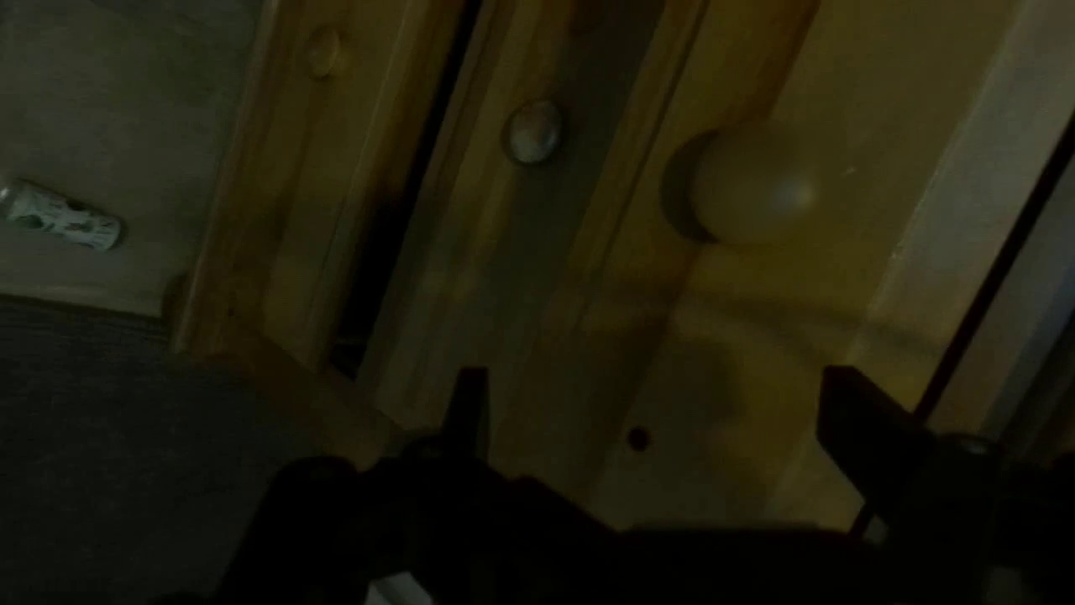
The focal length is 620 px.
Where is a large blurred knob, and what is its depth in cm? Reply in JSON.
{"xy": [756, 189], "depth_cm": 21.1}
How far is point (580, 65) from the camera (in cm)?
43.5
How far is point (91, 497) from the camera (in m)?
0.778
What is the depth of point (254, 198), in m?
0.629
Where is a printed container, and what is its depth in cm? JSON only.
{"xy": [63, 215], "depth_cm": 63.2}
